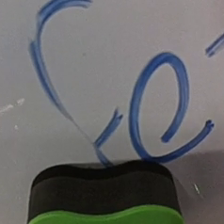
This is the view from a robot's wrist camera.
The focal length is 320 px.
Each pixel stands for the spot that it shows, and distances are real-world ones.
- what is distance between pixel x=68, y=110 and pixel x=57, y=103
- 0.3cm
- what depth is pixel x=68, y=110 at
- 7.7cm
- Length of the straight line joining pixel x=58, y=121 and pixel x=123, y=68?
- 2.1cm
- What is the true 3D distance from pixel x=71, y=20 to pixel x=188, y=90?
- 3.4cm
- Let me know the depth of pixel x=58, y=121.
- 7.9cm
